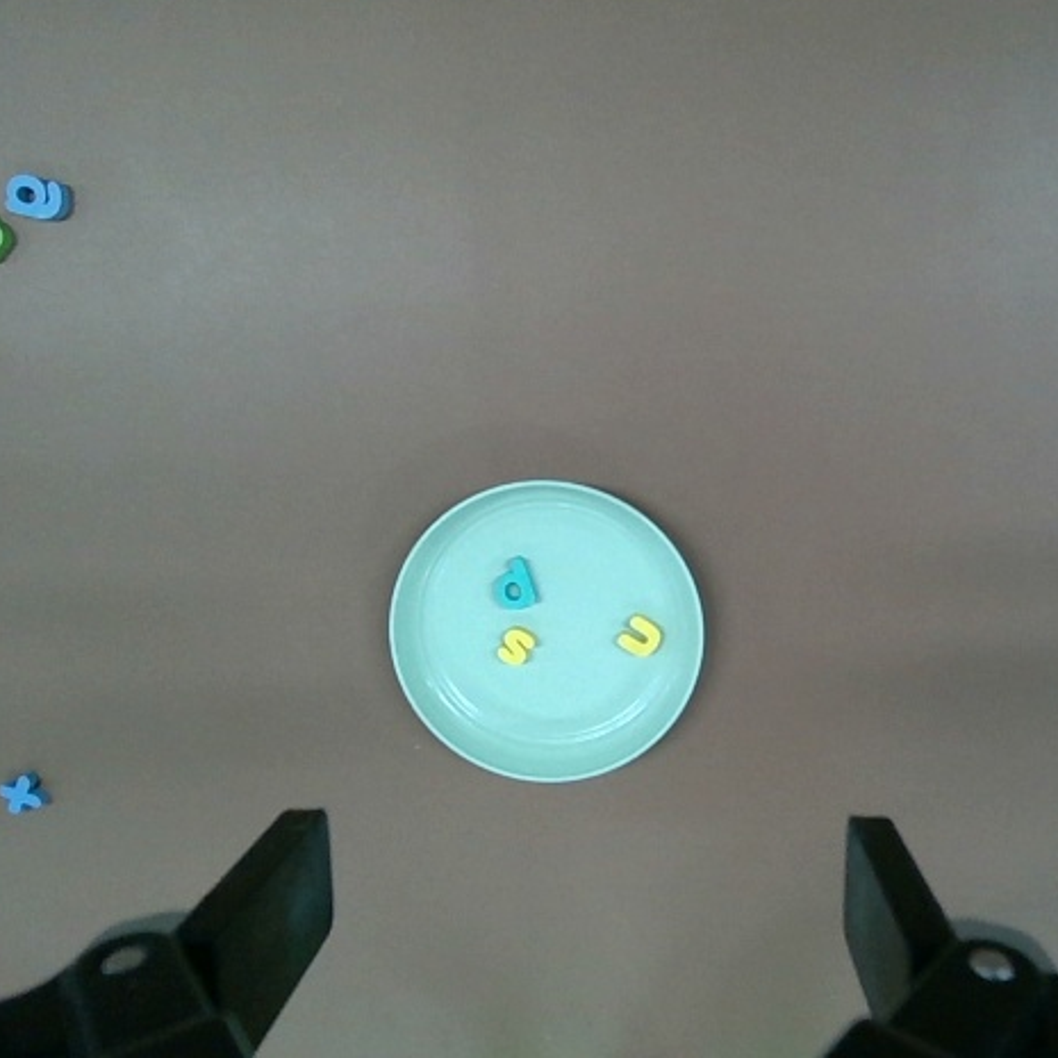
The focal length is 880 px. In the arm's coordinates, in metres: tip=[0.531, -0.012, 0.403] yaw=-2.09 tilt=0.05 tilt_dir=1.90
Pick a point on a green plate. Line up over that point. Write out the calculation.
Green plate: pixel (579, 715)
Where the gripper would land: (649, 518)
Gap right in the picture: about -0.049 m
Gap up in the picture: about -0.135 m
Picture right, in the arm's axes = (cos(yaw), sin(yaw)) = (cos(-2.09), sin(-2.09)) = (-0.496, -0.868)
Picture up, in the arm's axes = (-sin(yaw), cos(yaw)) = (0.868, -0.496)
Move = gap right * picture right + gap up * picture up = -0.049 * (-0.496, -0.868) + (-0.135) * (0.868, -0.496) = (-0.093, 0.109) m
Target = tip + move = (0.531, -0.012) + (-0.093, 0.109) = (0.438, 0.097) m
Distance to move = sqrt((-0.093)^2 + 0.109^2) = 0.143 m
Lined up already (within 0.02 m)? 0.143 >= 0.02, so no
